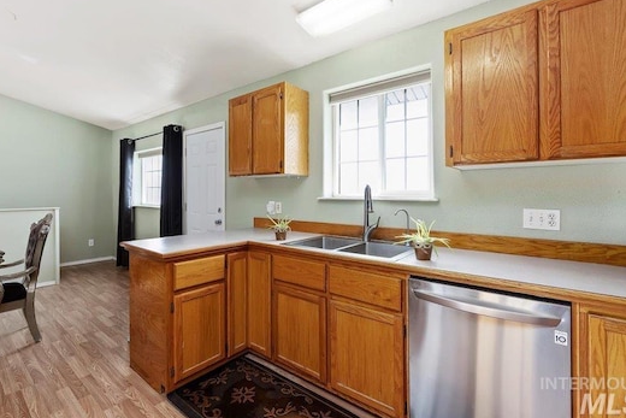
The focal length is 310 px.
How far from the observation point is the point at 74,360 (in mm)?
2307

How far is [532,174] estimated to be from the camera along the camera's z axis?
1.78m

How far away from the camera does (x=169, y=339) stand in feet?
6.25

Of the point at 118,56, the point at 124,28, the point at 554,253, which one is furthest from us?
the point at 118,56

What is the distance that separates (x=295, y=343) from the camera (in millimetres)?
2073

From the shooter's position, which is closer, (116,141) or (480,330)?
(480,330)

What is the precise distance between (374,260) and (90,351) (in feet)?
7.86

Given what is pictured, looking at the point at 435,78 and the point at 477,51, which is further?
the point at 435,78

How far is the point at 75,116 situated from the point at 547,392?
665 centimetres

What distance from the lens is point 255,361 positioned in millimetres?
2327

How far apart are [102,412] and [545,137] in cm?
276

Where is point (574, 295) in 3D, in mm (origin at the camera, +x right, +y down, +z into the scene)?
(962, 315, 1184)

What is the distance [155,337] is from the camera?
77.8 inches

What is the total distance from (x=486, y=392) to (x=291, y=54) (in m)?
2.65

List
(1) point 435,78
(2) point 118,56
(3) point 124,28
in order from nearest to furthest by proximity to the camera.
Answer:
(1) point 435,78 → (3) point 124,28 → (2) point 118,56

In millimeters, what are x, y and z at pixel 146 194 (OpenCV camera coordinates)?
(-2869, -263, 5152)

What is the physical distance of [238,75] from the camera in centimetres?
307

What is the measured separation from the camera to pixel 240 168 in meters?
2.92

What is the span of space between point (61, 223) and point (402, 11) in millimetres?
5987

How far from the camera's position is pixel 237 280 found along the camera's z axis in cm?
227

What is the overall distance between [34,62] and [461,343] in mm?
4873

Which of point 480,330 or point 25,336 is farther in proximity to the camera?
point 25,336

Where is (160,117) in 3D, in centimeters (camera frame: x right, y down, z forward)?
(-231, -139, 449)
